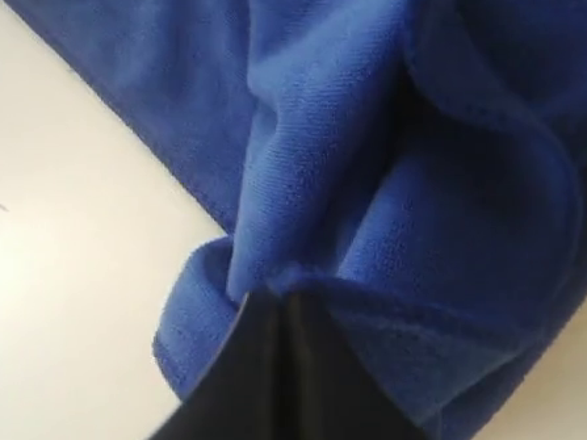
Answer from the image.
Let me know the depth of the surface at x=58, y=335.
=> Around 27.6 centimeters.
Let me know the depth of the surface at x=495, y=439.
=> Around 23.1 centimeters.
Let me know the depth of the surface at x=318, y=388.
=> Around 8.5 centimeters.
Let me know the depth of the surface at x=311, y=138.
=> Around 19.3 centimeters.
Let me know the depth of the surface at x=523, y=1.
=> Around 21.5 centimeters.
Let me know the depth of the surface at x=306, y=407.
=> Around 8.1 centimeters.
